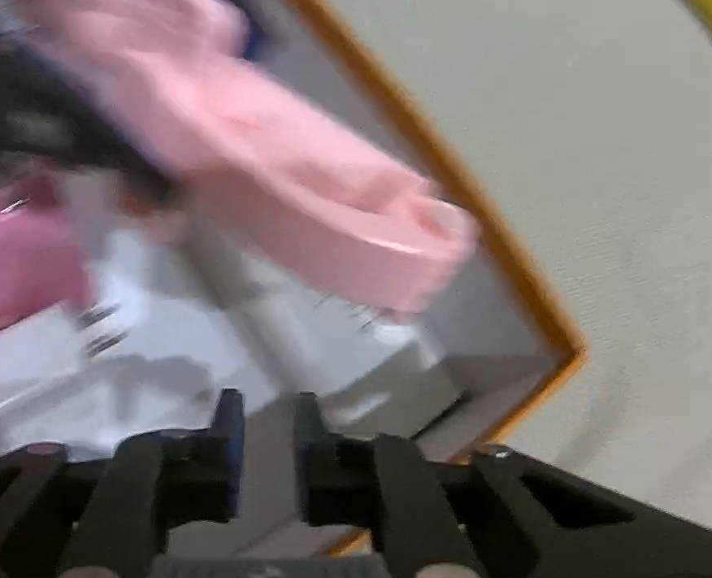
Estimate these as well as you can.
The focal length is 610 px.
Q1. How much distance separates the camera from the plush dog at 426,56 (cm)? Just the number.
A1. Plush dog not visible

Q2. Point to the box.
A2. 525,284

